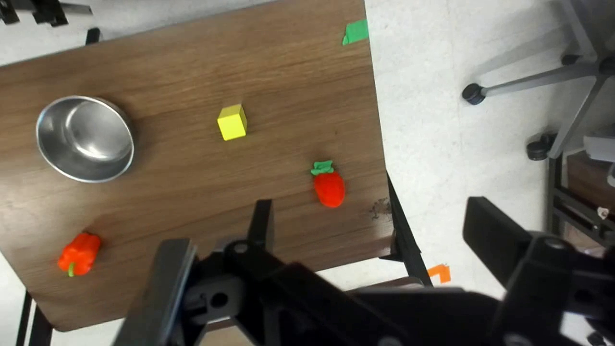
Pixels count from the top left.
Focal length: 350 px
Hey, how wide's the toy at (x=231, y=118)?
Options: 3.6 cm | 8.3 cm | 5.4 cm | 12.6 cm
3.6 cm
What is the distance between the camera and the toy at (x=231, y=118)?
Options: 82.2 cm | 46.0 cm
46.0 cm
